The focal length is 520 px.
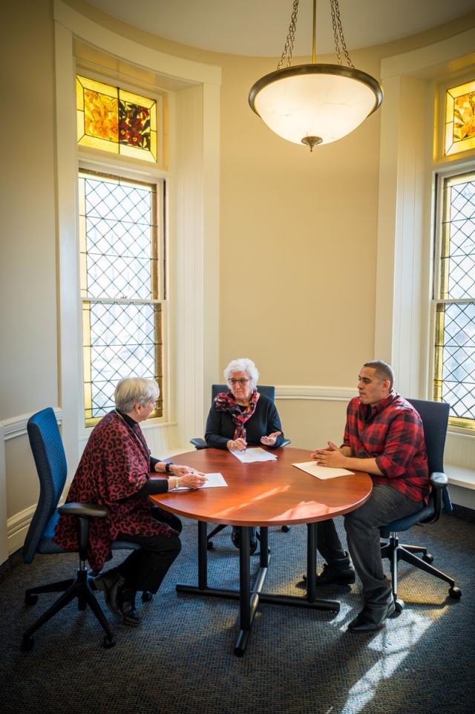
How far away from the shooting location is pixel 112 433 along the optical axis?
2.33 m

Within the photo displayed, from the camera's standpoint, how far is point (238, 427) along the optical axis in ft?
10.6

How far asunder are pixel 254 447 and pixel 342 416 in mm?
1417

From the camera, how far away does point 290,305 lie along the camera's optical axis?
443cm

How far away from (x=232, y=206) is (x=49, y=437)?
269 centimetres

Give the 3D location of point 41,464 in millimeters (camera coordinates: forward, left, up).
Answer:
(2213, 843, -461)

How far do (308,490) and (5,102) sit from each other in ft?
8.95

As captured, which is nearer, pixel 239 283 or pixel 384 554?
pixel 384 554

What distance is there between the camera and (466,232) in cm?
392

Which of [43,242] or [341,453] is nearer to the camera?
[341,453]

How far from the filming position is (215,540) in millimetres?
3438

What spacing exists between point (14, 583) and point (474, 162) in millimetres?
4110

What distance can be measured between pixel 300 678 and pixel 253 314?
2.89 meters

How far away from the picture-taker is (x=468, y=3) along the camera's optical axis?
11.4 feet

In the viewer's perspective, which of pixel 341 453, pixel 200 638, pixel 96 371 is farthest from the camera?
pixel 96 371

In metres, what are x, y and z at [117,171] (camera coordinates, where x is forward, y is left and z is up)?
(4.05, 0.94, 1.46)

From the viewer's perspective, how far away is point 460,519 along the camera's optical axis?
377 centimetres

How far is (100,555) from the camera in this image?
228 centimetres

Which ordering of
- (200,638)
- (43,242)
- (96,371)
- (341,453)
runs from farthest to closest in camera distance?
(96,371) > (43,242) > (341,453) > (200,638)

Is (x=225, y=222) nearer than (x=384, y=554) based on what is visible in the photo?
No

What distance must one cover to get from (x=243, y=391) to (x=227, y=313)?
4.44ft

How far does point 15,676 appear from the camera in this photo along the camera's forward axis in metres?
2.07

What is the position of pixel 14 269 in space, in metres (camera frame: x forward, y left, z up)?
(3.04, 1.32, 0.52)
